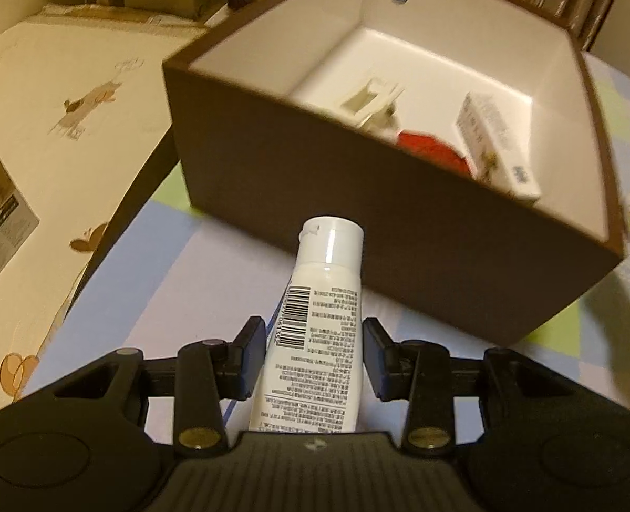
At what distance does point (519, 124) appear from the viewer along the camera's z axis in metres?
0.365

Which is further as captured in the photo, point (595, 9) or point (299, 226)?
point (595, 9)

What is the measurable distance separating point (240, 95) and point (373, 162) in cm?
6.7

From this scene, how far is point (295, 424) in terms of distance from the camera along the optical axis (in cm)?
11.9

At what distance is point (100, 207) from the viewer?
1.894ft

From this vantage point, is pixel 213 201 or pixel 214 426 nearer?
pixel 214 426

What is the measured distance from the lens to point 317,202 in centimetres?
20.0

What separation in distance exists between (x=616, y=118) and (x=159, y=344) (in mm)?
629

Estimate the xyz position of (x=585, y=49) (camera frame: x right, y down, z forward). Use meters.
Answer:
(1.076, -0.792, 1.107)

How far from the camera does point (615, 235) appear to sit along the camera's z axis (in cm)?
14.6

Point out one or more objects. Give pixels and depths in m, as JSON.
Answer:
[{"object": "white bottle", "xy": [319, 317], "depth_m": 0.140}]

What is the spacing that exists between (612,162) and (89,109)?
2.914ft

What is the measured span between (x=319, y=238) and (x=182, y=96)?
10.3 centimetres

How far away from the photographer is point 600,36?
1.011 metres

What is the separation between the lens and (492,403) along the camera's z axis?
7.6cm

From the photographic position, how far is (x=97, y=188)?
598mm

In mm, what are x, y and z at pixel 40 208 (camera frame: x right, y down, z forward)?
(-486, -75, 563)

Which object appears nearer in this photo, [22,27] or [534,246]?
[534,246]
